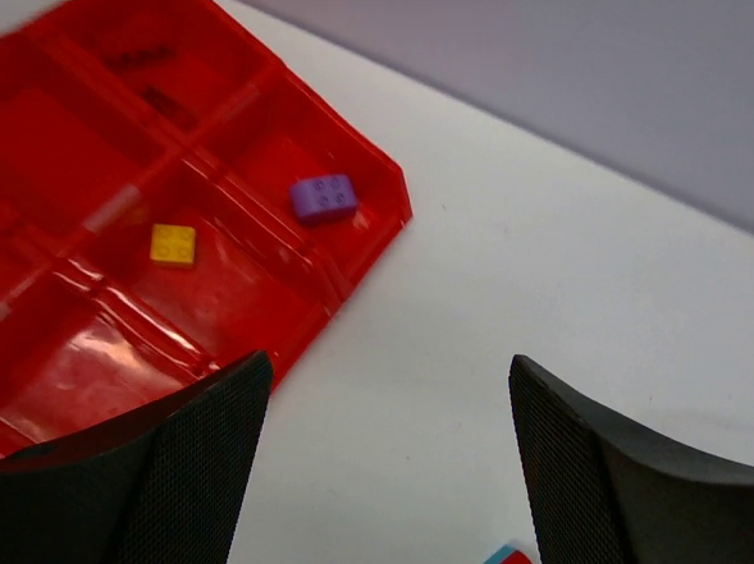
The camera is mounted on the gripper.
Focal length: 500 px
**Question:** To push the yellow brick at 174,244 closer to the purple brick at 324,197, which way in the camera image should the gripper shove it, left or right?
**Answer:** Right

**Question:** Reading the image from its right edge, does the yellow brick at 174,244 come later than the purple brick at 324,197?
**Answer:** Yes

